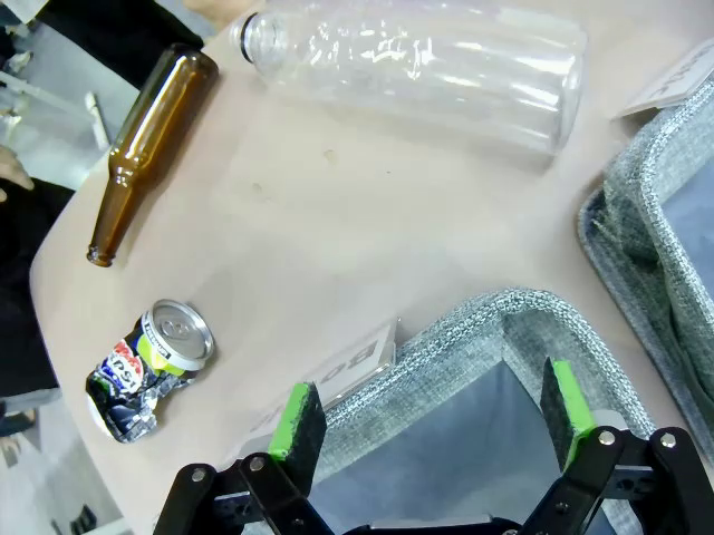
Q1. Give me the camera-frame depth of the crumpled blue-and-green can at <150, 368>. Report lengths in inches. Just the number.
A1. 9.5

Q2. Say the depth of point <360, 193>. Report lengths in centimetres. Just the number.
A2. 26.4

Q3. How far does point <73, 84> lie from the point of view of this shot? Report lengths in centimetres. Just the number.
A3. 174.3

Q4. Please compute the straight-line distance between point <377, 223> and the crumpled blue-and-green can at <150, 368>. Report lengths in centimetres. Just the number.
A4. 18.0

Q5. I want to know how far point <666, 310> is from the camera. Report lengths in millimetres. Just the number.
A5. 189

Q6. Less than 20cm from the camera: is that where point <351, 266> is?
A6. no

